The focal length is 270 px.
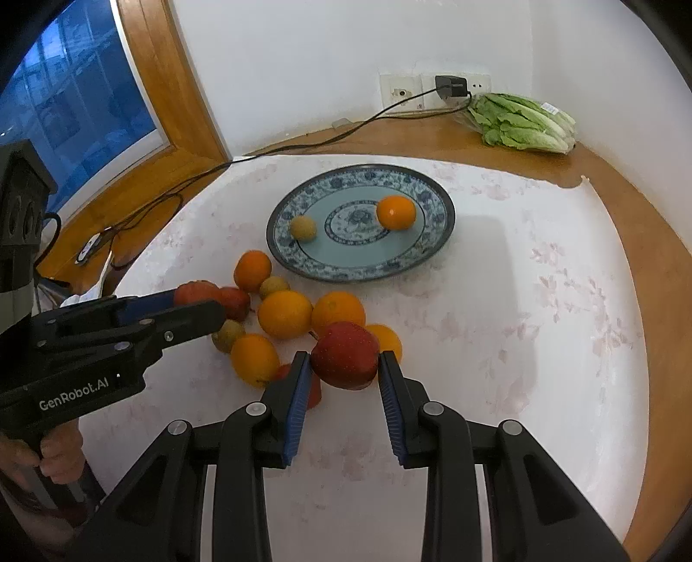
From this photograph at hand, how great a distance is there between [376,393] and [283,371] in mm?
59

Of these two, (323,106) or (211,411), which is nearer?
(211,411)

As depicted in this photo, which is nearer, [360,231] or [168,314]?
[168,314]

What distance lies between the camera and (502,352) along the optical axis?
6.05 inches

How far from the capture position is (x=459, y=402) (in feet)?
0.468

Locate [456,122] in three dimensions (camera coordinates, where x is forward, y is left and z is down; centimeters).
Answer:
(39.9, -20.6, -31.6)

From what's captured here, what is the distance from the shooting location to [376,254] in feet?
0.717

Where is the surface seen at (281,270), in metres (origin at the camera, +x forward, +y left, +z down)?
(0.231, 0.057, -0.018)

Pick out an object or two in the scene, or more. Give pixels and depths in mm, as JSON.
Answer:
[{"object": "small yellow-green fruit", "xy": [302, 228], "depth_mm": 230}, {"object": "red apple", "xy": [197, 293], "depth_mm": 135}, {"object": "charger", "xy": [452, 86], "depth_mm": 352}, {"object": "blue patterned plate", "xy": [411, 248], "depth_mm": 213}]

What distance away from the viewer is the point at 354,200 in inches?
10.62

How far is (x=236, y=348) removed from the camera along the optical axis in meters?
0.161

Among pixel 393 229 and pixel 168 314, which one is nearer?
pixel 168 314

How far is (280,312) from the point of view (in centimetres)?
17.4

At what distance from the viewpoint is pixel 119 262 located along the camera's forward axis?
33.4 cm

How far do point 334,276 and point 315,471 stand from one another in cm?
13.9

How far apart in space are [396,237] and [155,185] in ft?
1.709

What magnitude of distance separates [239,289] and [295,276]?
5.0 centimetres

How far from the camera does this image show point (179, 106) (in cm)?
32.9
